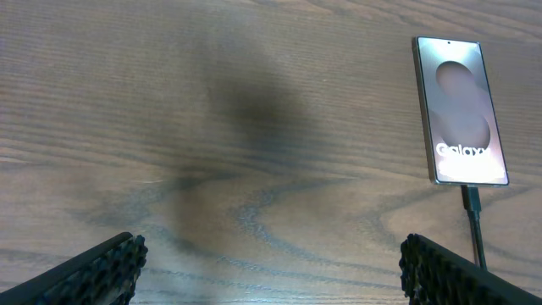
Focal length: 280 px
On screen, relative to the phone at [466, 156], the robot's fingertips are lower.
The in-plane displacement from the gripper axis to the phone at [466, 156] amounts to 19.1 cm to the right and 4.9 cm down.
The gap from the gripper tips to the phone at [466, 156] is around 26.0 cm.
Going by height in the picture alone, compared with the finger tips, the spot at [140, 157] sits higher.
